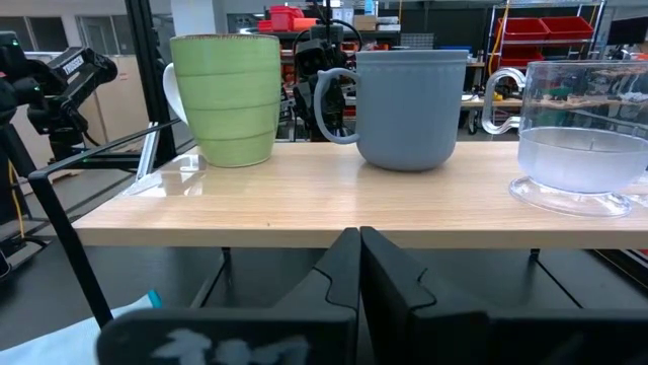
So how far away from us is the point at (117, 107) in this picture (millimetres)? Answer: That's 3316 mm.
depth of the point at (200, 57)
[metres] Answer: Around 0.245 m.
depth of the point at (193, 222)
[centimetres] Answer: Approximately 19.9 cm.
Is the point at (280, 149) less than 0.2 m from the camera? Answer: No
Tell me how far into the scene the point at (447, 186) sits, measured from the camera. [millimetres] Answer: It's about 243 mm away.
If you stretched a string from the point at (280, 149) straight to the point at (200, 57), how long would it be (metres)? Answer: About 0.125 m.
